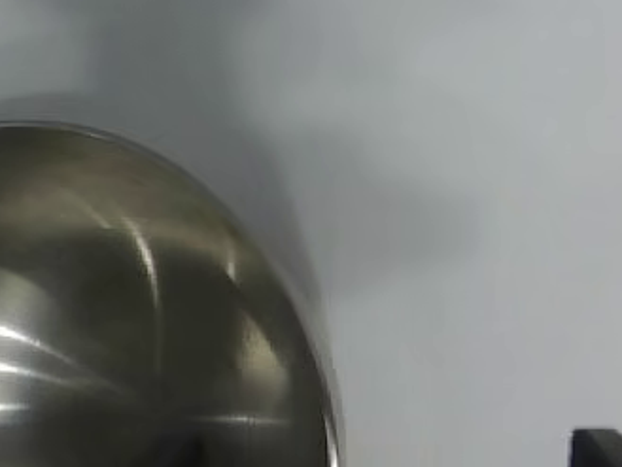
Q1. What's the spatial distance between the bowl near 25,413 and the spot at pixel 367,188?
A1. 157 mm

Q2. what depth is the bowl near 25,413 at
A2. 380 mm

Q3. From this vantage point, how far off is the spot at pixel 367,188?
A3. 360 mm

Q4. How far from the camera would you say the spot at pixel 568,422 is?
A4. 331 mm

Q5. What depth does the camera see the spot at pixel 345,163 at?
A5. 364 mm

